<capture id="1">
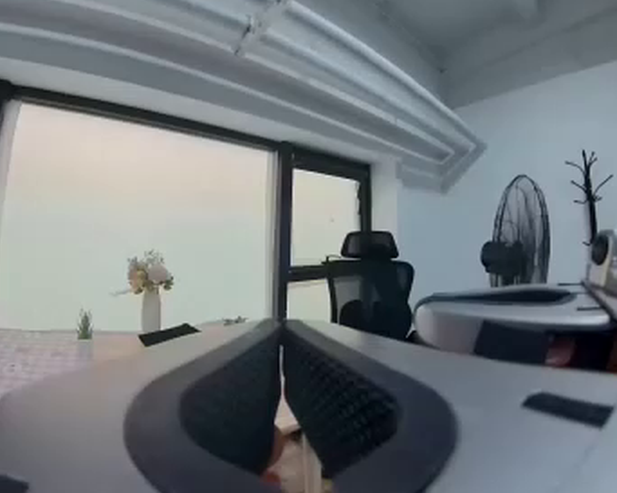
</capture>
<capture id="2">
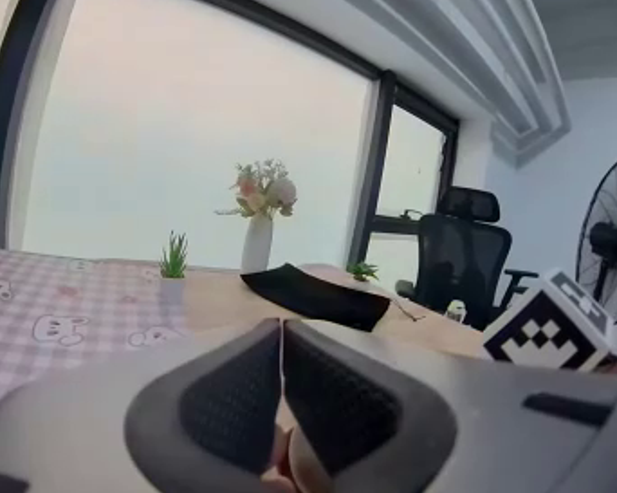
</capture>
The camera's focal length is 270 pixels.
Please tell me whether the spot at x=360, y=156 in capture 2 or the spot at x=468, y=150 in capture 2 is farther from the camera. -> the spot at x=468, y=150 in capture 2
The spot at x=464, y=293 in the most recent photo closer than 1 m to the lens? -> no
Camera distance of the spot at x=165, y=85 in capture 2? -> 0.838 m
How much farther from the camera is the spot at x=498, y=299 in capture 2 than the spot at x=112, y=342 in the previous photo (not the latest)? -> 1.430 m
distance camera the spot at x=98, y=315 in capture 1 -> 1.178 m
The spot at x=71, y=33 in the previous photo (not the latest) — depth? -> 0.670 m
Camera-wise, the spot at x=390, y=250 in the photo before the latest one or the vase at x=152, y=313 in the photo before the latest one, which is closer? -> the vase at x=152, y=313 in the photo before the latest one
